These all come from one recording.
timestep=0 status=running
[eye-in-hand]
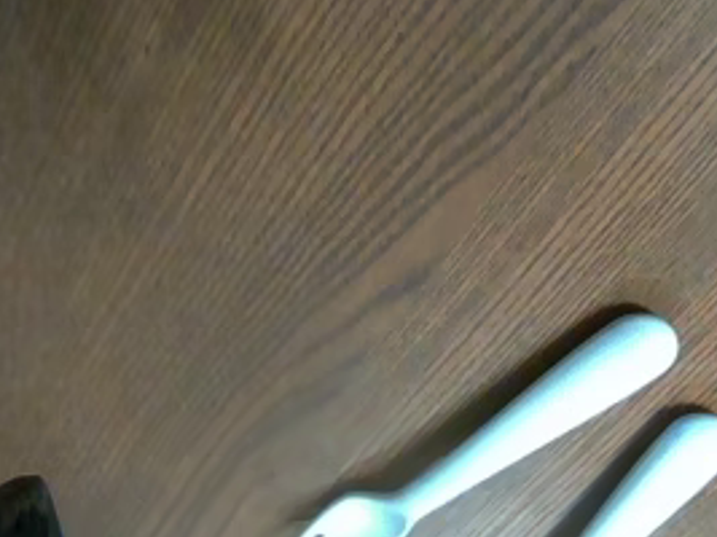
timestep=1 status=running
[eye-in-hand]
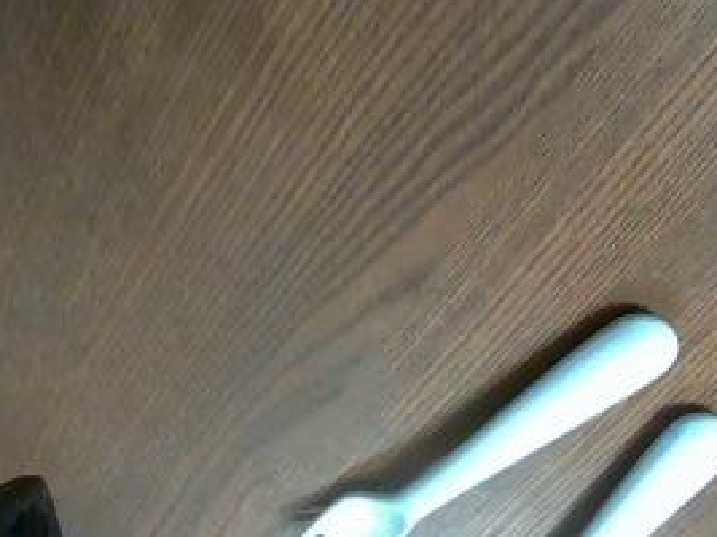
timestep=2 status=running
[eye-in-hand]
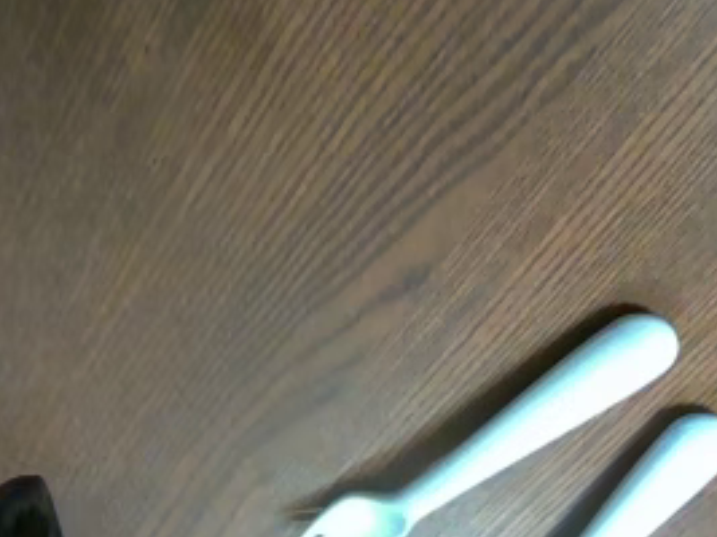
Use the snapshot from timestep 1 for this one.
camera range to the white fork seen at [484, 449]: 26.5 centimetres.
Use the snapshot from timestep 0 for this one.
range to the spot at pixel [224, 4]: 21.8 centimetres.
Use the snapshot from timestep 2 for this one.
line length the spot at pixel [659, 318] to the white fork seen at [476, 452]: 6.9 centimetres.
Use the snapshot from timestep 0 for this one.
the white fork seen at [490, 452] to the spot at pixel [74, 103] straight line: 15.4 centimetres.
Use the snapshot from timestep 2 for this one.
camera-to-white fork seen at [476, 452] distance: 26.6 centimetres.
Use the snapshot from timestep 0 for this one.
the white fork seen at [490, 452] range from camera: 26.4 centimetres.
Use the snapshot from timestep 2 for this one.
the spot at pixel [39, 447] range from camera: 31.0 centimetres.
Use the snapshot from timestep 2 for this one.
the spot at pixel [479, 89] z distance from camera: 21.6 centimetres.
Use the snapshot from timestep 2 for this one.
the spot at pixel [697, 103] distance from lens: 20.6 centimetres.
